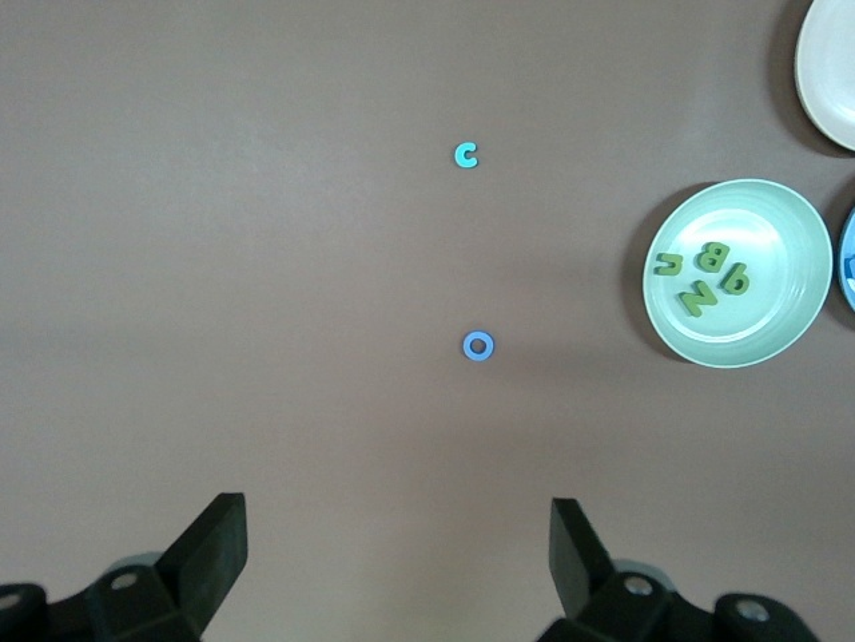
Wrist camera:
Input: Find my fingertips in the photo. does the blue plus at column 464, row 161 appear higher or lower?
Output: higher
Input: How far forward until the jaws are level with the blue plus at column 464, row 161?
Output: 387mm
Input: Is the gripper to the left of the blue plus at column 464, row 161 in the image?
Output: yes
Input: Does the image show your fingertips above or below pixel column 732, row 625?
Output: above
